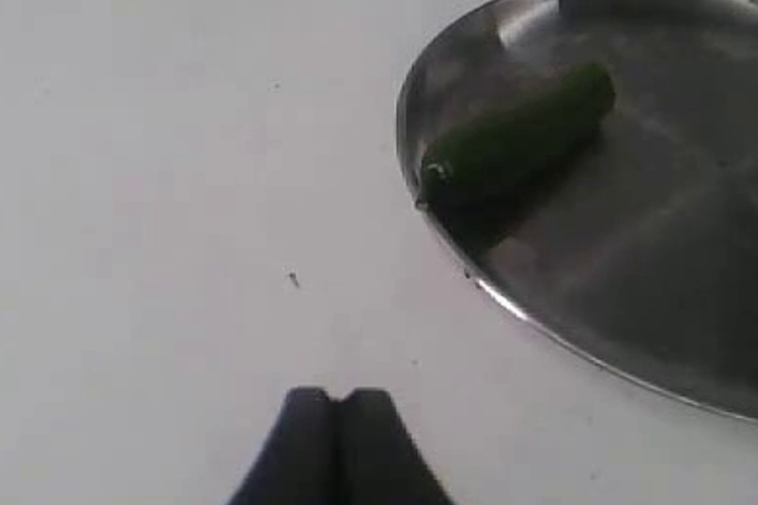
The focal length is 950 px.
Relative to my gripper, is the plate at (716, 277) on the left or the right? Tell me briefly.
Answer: The answer is right.
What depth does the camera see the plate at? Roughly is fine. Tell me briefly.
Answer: It's about 0.33 meters away.
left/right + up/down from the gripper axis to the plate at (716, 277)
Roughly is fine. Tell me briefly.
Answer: Move 0.13 meters to the right and 0.07 meters down.
